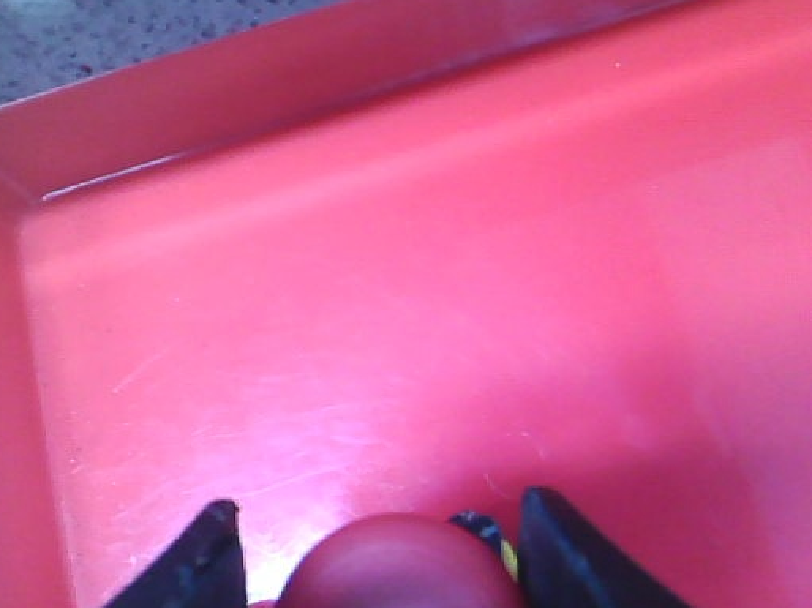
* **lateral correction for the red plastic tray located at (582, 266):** Right
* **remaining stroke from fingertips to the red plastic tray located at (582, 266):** 9.2 cm
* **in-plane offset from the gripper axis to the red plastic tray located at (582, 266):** Right 4.8 cm, then up 2.0 cm
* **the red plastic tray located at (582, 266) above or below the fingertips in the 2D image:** Above
